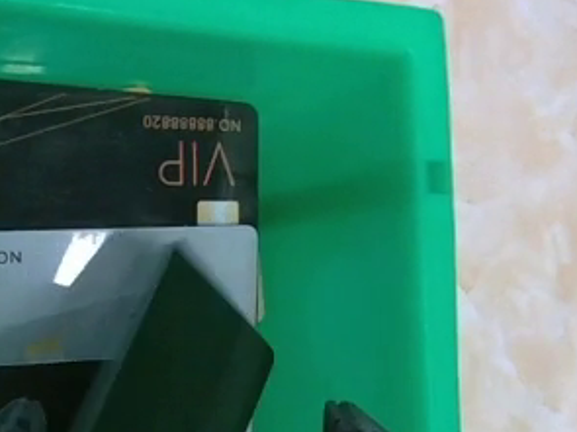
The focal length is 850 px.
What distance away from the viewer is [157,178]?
193 millimetres

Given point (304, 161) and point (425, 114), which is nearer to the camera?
point (425, 114)

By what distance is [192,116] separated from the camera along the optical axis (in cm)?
19.9

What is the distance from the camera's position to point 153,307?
7.11 inches

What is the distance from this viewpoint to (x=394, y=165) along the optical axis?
0.185 metres

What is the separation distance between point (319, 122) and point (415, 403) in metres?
0.067

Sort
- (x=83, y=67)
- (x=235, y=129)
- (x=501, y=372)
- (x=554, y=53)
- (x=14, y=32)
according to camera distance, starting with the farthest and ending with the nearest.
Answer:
(x=554, y=53)
(x=501, y=372)
(x=235, y=129)
(x=83, y=67)
(x=14, y=32)

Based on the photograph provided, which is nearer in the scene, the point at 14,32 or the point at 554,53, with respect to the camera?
the point at 14,32

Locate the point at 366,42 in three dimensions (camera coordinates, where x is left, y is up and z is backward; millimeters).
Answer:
(-15, 34, -178)

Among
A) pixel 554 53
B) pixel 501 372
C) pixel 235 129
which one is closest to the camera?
pixel 235 129

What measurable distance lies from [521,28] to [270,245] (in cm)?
14.7

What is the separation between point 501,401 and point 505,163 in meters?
0.081

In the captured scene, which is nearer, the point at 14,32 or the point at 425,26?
the point at 14,32

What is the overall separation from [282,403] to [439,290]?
0.055m

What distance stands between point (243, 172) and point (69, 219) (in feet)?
0.150

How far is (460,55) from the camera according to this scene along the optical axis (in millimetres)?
296

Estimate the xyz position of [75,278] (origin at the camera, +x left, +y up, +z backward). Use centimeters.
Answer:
(4.7, -1.3, -18.0)

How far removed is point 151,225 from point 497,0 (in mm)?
171

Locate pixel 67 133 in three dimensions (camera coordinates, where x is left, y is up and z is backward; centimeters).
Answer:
(4.8, 1.8, -18.2)

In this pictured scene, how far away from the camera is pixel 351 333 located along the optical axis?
7.84 inches

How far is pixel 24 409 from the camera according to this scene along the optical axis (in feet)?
0.443

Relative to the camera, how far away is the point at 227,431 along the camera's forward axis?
18.8 centimetres

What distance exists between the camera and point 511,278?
297 mm
